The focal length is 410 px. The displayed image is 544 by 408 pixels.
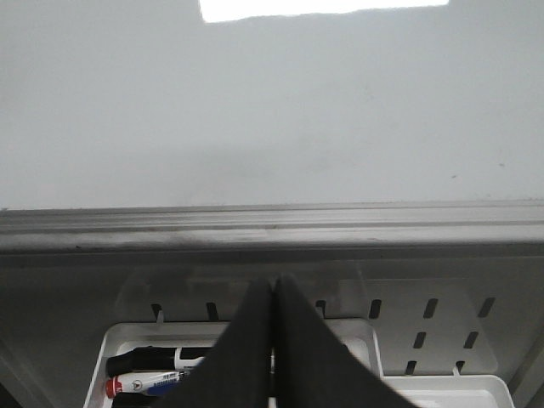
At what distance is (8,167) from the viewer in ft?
0.66

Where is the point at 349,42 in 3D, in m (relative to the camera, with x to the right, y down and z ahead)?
(0.036, -0.073, 0.201)

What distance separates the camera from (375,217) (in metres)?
0.19

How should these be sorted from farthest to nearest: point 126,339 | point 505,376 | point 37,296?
point 505,376 → point 126,339 → point 37,296

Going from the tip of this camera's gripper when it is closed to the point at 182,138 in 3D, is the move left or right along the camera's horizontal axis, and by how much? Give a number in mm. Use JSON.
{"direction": "left", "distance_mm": 45}

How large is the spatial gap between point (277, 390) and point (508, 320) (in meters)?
0.28

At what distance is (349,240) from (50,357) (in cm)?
29.8

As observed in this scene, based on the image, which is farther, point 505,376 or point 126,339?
point 505,376

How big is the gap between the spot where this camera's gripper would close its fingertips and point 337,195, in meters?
0.09

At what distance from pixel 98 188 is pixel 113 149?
0.066 ft

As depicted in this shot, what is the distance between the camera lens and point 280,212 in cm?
19.2

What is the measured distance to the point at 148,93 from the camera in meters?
0.20

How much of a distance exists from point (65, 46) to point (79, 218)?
8.5 centimetres

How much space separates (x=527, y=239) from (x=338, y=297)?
5.54 inches

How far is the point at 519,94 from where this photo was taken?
0.637ft

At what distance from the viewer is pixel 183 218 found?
0.19 meters

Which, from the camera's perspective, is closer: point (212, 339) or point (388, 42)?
point (388, 42)

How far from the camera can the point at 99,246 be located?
0.625 ft

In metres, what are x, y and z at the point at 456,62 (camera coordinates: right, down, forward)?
(0.085, -0.062, 0.197)

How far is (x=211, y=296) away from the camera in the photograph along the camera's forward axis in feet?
1.00

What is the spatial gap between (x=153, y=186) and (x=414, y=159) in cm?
12.3

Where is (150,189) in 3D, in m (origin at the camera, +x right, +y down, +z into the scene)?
(-0.059, -0.002, 0.197)

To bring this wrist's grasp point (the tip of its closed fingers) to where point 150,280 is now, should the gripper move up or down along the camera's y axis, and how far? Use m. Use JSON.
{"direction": "down", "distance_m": 0.027}

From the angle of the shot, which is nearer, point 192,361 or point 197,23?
point 197,23

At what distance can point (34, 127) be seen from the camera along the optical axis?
0.20m

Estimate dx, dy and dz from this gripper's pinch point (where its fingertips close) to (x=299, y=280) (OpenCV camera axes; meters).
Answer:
(0.016, 0.026, 0.164)

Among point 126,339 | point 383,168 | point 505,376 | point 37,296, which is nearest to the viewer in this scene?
point 383,168
